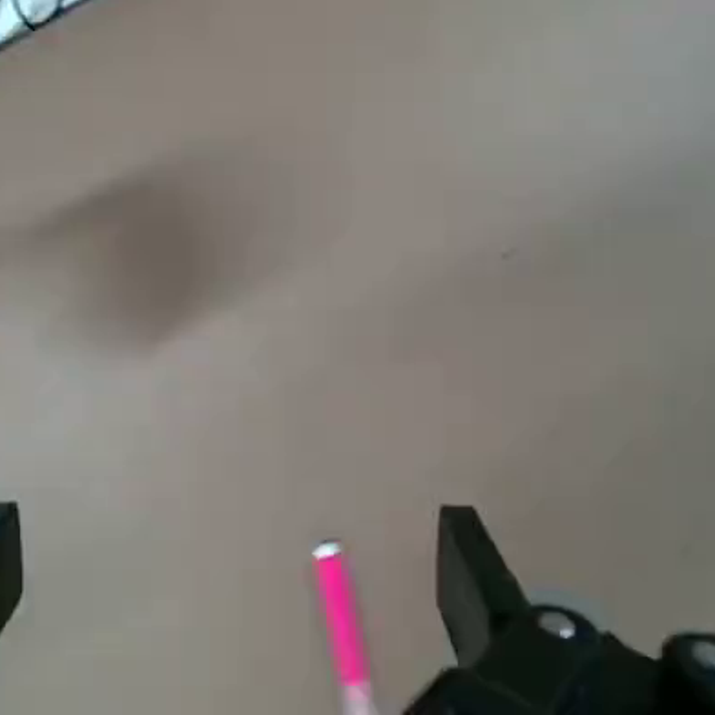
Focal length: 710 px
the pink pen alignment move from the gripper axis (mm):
56 to the right, 241 down
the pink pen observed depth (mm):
495
